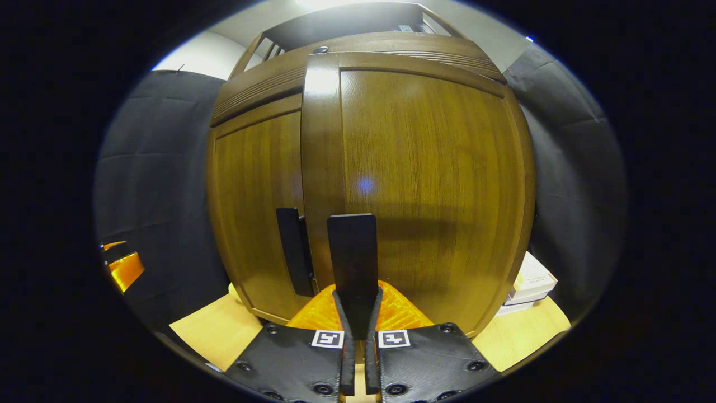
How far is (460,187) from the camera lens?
133mm

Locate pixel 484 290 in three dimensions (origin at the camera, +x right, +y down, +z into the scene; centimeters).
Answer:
(14.3, 11.0, 14.6)

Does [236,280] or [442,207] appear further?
[236,280]

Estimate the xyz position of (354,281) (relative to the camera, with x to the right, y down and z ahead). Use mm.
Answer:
(-3, 53, 102)

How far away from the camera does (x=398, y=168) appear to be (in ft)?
0.44

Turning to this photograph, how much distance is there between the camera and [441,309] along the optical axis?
15.4 cm

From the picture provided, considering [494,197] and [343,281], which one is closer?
[343,281]

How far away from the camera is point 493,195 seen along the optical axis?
0.13m

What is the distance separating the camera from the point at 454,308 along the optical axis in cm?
15.3

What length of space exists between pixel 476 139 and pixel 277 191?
0.607ft

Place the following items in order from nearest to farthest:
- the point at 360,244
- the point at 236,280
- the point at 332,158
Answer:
the point at 360,244, the point at 332,158, the point at 236,280

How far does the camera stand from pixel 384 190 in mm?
139

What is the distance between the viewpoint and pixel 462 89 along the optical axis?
116mm

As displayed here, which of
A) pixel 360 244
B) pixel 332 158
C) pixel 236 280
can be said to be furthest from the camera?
pixel 236 280

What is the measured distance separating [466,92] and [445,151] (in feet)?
0.26

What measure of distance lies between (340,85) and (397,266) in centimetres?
18.7

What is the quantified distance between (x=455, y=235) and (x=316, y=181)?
0.419 feet

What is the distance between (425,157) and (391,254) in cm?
9.7

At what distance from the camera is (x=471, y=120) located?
120 millimetres

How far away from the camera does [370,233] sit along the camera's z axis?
0.330ft

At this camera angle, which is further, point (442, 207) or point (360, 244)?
point (442, 207)

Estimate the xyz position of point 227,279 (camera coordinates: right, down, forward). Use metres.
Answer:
(-0.300, 0.188, 0.294)

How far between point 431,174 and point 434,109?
67mm
